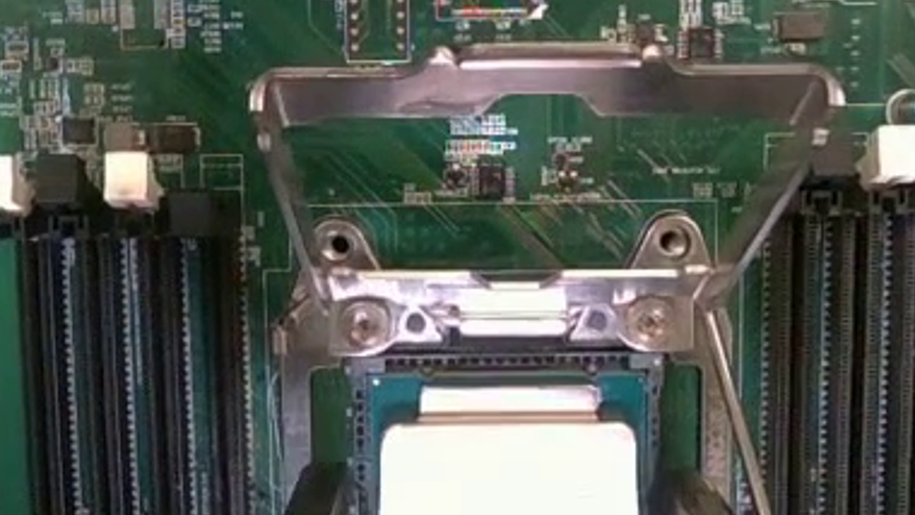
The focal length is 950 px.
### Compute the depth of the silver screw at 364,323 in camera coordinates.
About 6.1 in.

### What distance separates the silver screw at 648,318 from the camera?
About 6.0 in.

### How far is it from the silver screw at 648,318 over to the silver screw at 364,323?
About 1.8 in.

